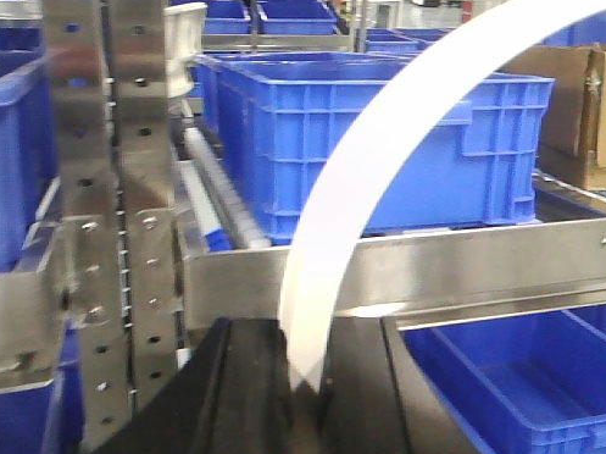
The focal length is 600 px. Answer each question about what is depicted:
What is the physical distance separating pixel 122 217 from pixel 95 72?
5.40 inches

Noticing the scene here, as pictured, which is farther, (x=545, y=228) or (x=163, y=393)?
(x=545, y=228)

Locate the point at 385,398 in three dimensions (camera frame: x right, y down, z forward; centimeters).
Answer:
(1.2, 2.4, 8.8)

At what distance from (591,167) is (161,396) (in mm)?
885

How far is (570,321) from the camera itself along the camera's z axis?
1.250 m

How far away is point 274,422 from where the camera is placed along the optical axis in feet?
0.282

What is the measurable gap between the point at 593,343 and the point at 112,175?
1016mm

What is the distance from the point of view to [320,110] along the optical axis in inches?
23.84

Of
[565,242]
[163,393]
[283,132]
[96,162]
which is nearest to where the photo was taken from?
[163,393]

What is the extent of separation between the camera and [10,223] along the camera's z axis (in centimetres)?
55.6

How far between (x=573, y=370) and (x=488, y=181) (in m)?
0.739

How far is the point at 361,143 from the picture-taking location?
104mm

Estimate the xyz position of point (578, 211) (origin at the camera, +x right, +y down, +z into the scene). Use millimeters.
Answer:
(356, -21, 792)

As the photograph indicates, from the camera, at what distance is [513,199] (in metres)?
0.722

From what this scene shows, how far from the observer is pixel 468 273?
0.666 meters

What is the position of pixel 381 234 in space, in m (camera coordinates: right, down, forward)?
(0.087, 0.009, 0.679)

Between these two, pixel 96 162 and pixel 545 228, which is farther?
pixel 545 228

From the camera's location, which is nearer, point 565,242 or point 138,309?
point 138,309

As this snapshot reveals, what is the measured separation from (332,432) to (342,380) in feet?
0.041

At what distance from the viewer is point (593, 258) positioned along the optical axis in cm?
70.4

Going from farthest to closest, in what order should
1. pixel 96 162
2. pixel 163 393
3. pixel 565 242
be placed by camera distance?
pixel 565 242, pixel 96 162, pixel 163 393

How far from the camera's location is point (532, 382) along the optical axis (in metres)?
1.284
